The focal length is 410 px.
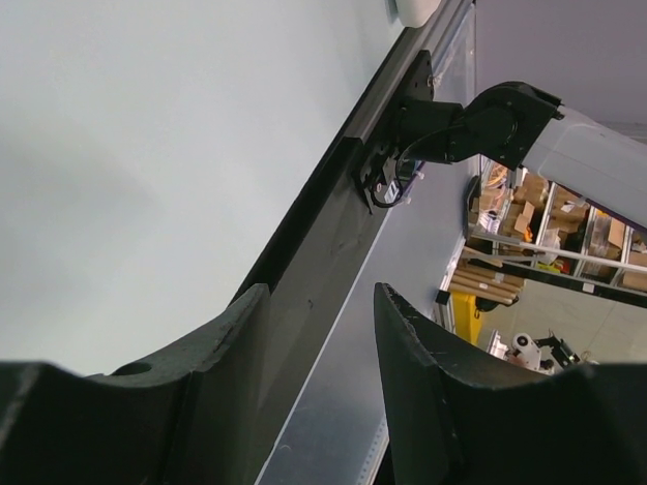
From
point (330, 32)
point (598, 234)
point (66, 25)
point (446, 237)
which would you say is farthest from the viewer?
point (598, 234)

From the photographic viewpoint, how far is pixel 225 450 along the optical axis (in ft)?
0.279

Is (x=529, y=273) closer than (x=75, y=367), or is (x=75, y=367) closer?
(x=75, y=367)

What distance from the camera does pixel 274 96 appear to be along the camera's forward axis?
26.9cm

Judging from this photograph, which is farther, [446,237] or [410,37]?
[446,237]

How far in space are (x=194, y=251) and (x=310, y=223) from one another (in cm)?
12.4

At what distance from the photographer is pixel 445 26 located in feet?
1.667

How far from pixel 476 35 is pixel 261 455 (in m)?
0.656

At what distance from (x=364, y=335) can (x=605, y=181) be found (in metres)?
0.301

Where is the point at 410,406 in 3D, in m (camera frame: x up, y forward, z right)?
(-0.036, 0.089, 0.019)

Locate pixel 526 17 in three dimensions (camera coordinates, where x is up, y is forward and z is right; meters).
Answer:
(0.328, 0.579, 0.295)

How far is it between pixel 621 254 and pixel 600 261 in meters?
0.189

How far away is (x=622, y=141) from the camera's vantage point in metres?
0.325

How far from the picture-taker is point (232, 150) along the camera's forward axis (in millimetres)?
247

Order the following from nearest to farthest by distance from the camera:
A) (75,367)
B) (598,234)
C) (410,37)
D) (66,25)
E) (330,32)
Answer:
(66,25)
(75,367)
(330,32)
(410,37)
(598,234)

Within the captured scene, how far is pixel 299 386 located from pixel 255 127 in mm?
247

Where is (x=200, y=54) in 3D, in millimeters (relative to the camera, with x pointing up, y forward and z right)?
(100, 211, -65)

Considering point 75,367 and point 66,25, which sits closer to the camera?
point 66,25

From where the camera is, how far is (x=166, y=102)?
200 millimetres

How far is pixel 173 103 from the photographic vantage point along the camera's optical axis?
0.669ft

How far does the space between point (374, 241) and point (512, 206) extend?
404.1cm

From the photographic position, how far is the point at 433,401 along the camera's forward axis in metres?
0.071

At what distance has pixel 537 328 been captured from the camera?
404.3cm
